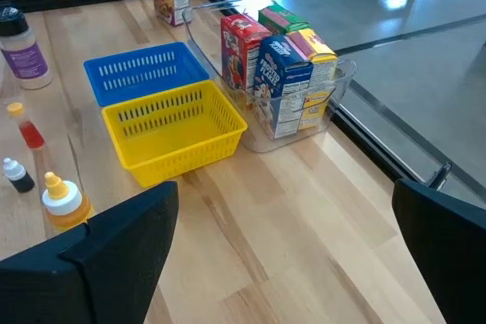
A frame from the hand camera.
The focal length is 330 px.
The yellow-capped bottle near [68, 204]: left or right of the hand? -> With respect to the fingers, the yellow-capped bottle near [68, 204] is located on the left.
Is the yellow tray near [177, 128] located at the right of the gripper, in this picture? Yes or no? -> no
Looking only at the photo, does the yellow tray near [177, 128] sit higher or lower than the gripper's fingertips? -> In the photo, the yellow tray near [177, 128] appears higher than the gripper's fingertips.
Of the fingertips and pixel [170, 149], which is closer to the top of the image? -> Pixel [170, 149] is closer to the top edge than the fingertips.
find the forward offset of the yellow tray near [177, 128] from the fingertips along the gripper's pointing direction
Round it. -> For the fingertips to be even with the yellow tray near [177, 128], the arm must advance 35cm.
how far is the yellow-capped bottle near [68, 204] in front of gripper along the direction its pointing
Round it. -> Measured along the approach axis, the fingertips are short of the yellow-capped bottle near [68, 204] by 14cm.
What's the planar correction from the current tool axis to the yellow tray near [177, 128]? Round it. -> The alignment correction needed for the yellow tray near [177, 128] in the gripper's own frame is 13cm left and 9cm down.
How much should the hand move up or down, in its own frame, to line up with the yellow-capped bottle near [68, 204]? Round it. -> The up/down move of the end effector in its own frame that lines it up with the yellow-capped bottle near [68, 204] is 9cm down.
